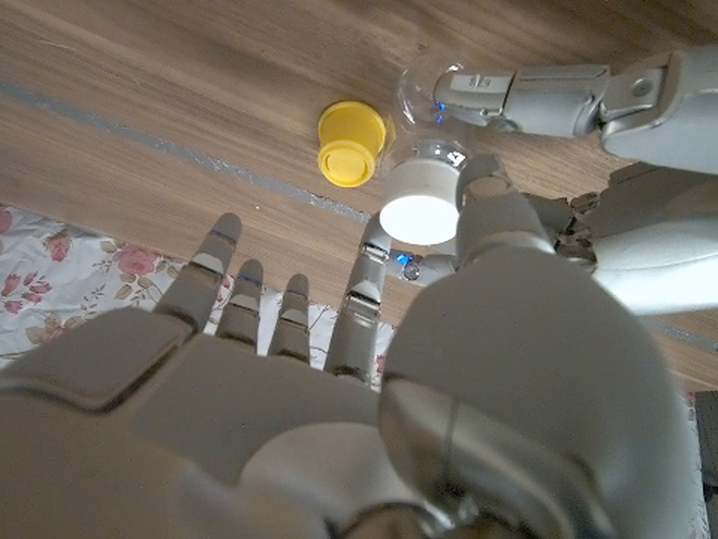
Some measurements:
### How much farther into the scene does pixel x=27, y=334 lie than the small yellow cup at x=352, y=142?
160 millimetres

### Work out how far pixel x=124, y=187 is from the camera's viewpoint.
368 millimetres

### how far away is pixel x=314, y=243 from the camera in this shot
421 millimetres

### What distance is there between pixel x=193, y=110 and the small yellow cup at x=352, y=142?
141 millimetres

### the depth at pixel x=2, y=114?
290 millimetres

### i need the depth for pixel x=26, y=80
256 millimetres

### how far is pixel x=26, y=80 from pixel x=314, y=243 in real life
301 millimetres

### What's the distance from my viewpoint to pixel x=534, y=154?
280 millimetres

